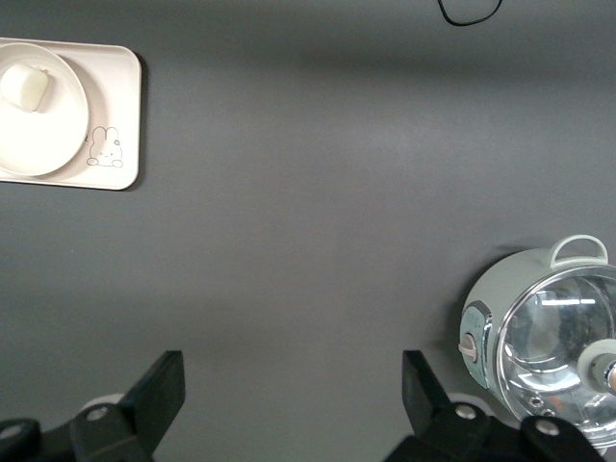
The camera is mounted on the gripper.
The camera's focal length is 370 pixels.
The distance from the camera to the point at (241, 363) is 63 centimetres.
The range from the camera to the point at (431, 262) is 60 centimetres.
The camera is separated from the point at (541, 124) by 57 centimetres.
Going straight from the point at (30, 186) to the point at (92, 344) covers 28 centimetres.
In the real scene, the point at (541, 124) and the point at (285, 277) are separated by 47 centimetres, point to point.
